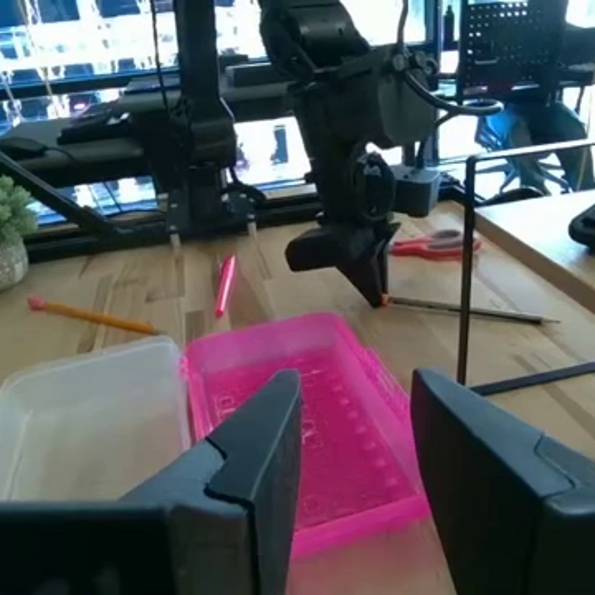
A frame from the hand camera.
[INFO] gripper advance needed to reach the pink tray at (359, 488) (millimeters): 173
